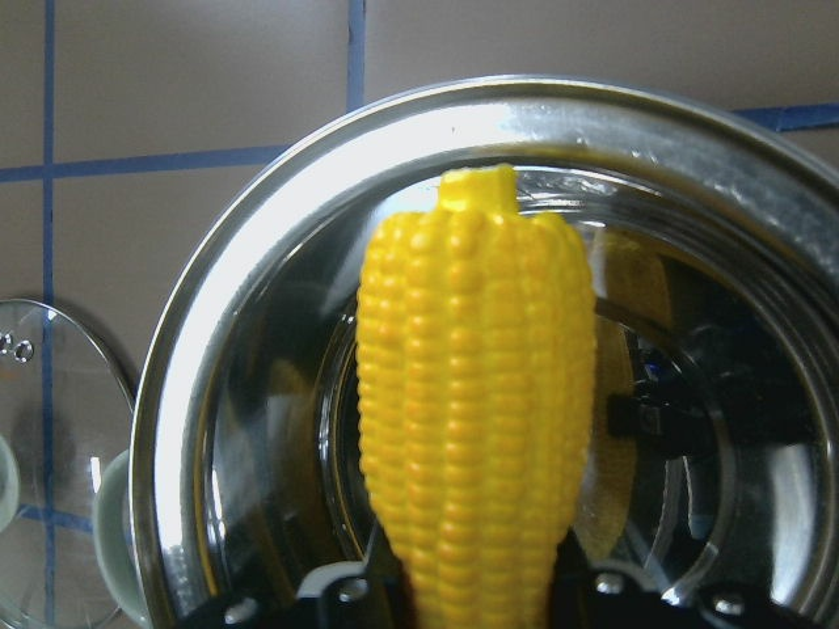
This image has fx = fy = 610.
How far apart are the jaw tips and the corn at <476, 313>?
7.4 cm
